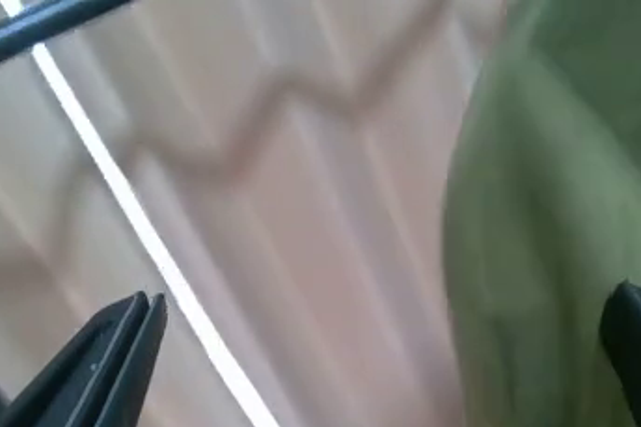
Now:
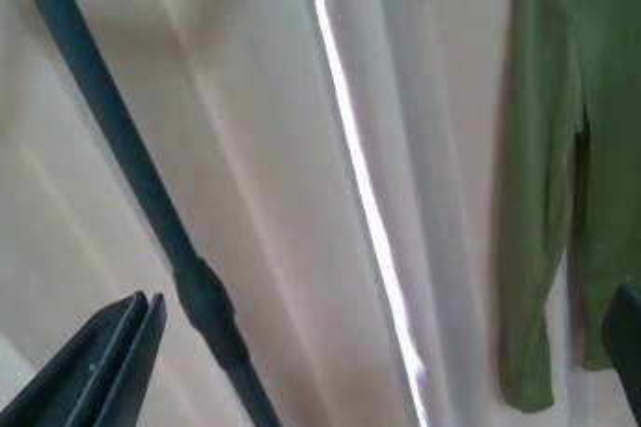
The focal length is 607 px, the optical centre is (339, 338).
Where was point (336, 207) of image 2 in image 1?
[189, 367]
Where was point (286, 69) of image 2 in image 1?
[116, 267]
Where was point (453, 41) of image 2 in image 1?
[255, 222]
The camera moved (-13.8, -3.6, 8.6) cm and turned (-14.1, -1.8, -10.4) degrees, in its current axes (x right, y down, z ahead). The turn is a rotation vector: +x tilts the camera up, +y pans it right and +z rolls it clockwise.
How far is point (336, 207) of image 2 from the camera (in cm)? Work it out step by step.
In image 1: (189, 367)
Lens distortion: small
Without the rotation = (189, 367) rotated by (14.1, 1.8, 10.4) degrees = (217, 191)
Parallax in x = 217 - 336 = -119 px
Pixels from centre = 217 - 339 = -122 px
Depth = (focal length * move right - pixels from centre * move ahead) / parallax = (607 * (-13.8) - (-122) * 8.6) / (-119) = (-8376.6 - (-1049.2)) / (-119) = -7327.4 / (-119) = 61.6 cm
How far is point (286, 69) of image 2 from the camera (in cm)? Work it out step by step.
In image 1: (116, 267)
Lens distortion: small
Without the rotation = (116, 267) rotated by (14.1, 1.8, 10.4) degrees = (154, 69)
Parallax in x = 154 - 286 = -132 px
Pixels from centre = 154 - 339 = -185 px
Depth = (focal length * move right - pixels from centre * move ahead) / parallax = (607 * (-13.8) - (-185) * 8.6) / (-132) = (-8376.6 - (-1591)) / (-132) = -6785.6 / (-132) = 51.4 cm
